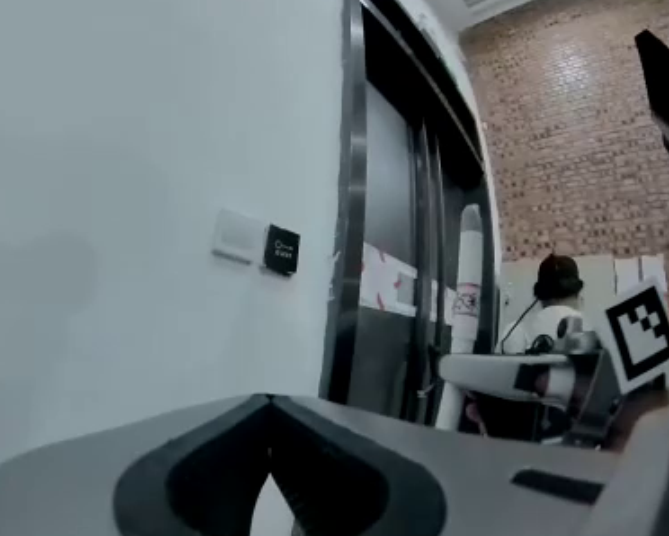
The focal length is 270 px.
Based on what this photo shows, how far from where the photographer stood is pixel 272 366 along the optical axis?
0.529 metres

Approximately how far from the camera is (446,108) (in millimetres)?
1643

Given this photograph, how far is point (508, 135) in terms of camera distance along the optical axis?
2.864m

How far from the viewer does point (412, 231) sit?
150.5 cm

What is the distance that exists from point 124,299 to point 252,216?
0.287 meters

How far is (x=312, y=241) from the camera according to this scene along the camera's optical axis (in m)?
0.643

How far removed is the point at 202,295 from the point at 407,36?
2.114m

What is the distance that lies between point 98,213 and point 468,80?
4284 millimetres

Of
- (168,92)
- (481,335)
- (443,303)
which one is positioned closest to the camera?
(168,92)

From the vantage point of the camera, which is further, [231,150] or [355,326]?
[355,326]

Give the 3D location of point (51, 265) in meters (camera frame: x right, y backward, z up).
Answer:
(-0.375, -0.241, 0.005)

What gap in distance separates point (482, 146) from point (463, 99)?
78.3cm

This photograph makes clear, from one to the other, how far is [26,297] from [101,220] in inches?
6.16

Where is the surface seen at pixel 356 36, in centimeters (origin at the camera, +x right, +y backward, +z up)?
(13.0, -88.0, 88.0)

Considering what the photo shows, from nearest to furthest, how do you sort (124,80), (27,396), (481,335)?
1. (27,396)
2. (124,80)
3. (481,335)

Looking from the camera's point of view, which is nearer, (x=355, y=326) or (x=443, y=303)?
(x=355, y=326)

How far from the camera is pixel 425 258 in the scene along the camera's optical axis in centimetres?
151.4

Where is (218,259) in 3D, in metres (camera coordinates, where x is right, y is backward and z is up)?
(-0.206, -0.453, 0.015)

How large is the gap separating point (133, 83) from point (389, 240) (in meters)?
1.148

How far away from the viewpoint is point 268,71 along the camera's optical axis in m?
0.576

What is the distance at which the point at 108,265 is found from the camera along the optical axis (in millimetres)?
307

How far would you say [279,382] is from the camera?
0.540m

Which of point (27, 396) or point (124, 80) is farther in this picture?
point (124, 80)
